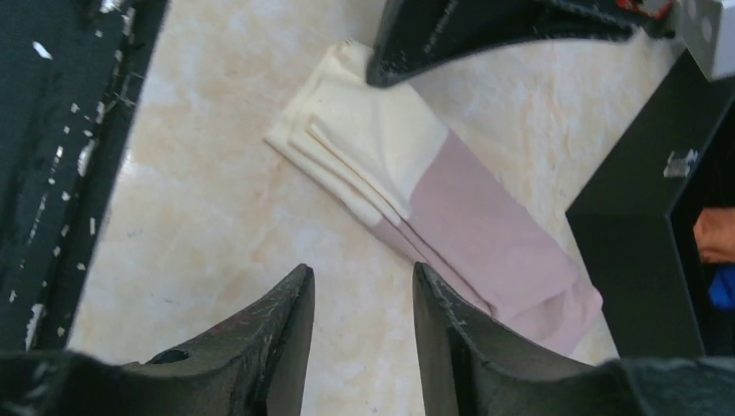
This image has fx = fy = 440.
> How much extra depth does point column 610, row 266 have over point column 116, row 180 in inches? Reply in plain English.
Along the viewing axis, point column 610, row 266 lies beyond point column 116, row 180 by 7.5 inches.
> Point column 343, row 89 — depth in inches? Reply in plain English.
Seen from the camera, point column 343, row 89 lies at a depth of 9.1 inches.
> how far away is point column 304, row 205 from the camera in this shot
I need it in inches. Reply in plain English.
Judging by eye, point column 304, row 205 is 8.6 inches from the camera.
> By what amount is point column 669, row 44 deeper than point column 465, row 109 in inches? Reply in plain English.
Seen from the camera, point column 669, row 44 lies further off than point column 465, row 109 by about 7.4 inches.
